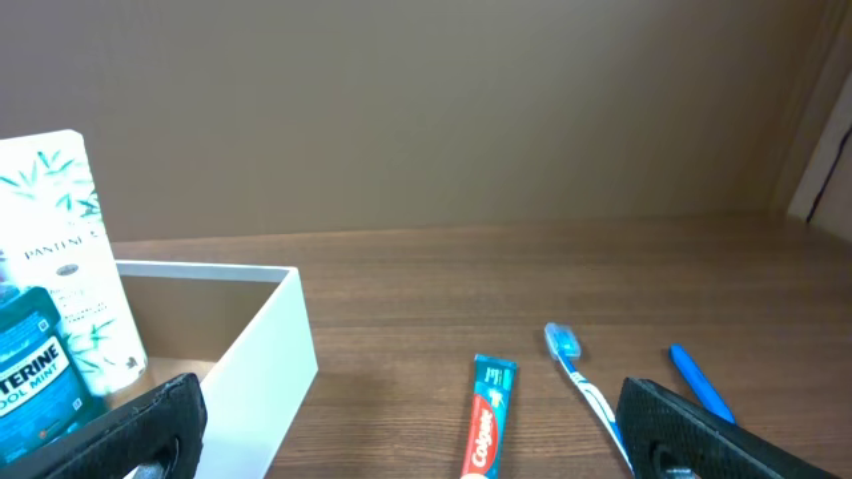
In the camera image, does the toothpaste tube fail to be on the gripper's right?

no

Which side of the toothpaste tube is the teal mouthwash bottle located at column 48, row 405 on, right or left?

left

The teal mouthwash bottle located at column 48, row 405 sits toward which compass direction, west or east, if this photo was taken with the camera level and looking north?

west

